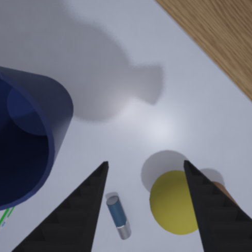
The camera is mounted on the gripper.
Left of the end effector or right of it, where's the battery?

left

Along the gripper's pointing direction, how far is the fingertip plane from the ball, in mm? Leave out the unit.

10

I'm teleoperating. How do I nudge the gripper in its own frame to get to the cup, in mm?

120 to the left; 1 up; 37 forward

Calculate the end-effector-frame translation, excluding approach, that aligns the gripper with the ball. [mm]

23 to the right; 51 down

